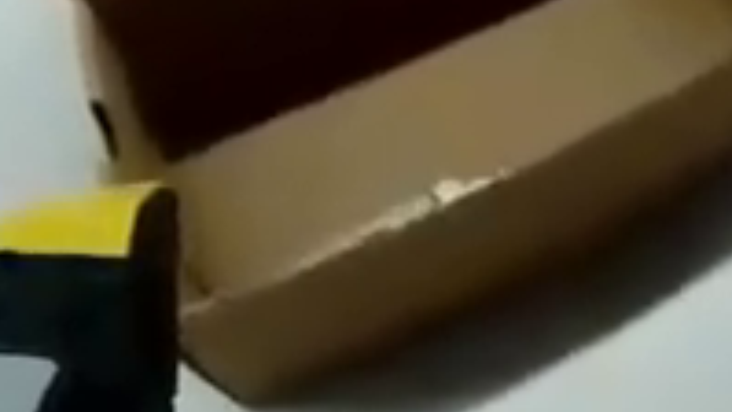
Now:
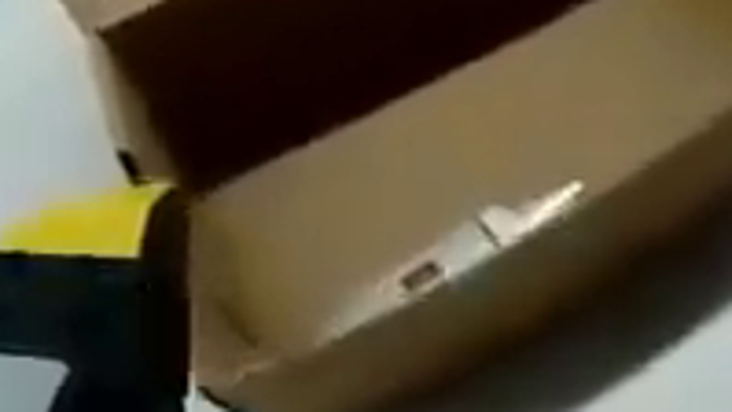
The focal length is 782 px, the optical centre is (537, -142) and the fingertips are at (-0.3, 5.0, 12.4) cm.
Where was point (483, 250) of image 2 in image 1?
[422, 213]
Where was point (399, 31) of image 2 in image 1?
[375, 11]
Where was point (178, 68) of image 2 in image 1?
[162, 36]
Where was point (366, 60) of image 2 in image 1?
[341, 38]
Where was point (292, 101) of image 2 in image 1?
[272, 73]
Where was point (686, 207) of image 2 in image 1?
[642, 188]
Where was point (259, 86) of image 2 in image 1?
[237, 56]
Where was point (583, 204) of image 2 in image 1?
[518, 176]
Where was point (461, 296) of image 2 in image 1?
[404, 260]
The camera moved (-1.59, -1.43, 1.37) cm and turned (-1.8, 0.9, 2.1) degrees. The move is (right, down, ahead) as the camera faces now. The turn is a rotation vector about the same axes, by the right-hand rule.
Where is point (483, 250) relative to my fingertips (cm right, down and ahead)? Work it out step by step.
Match in image 1: (422, 213)
Lens distortion: too large to triangulate
Depth ≈ 26.4 cm
Right of the camera ≈ -2.0 cm
Down from the camera ≈ 14.6 cm
Offset = (right, down, depth) − fingertips = (-2.0, 14.6, 26.4) − (-0.3, 5.0, 12.4) = (-1.7, 9.6, 14.0) cm
If I closed now, would that point be between the fingertips? no
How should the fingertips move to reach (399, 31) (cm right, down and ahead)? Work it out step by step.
Match in image 1: (375, 11)
Lens distortion: small
Without the rotation = (375, 11) rotated by (1.8, -0.9, -2.1) degrees = (368, -8)
Disparity in y = -8 − 31 = -39 px
Pixels from centre = -8 − (-142) = 134 px
Depth = (focal length × move down − pixels from centre × move ahead) / disparity = (782 × (-1.43) − 134 × 1.37) / (-39) = (-1118.26 − 183.58) / (-39) = -1301.84 / (-39) = 33.4 cm
Right of the camera ≈ -6.1 cm
Down from the camera ≈ 7.6 cm
Offset = (right, down, depth) − fingertips = (-6.1, 7.6, 33.4) − (-0.3, 5.0, 12.4) = (-5.8, 2.6, 21.0) cm
If I closed now, would that point be between the fingertips? no
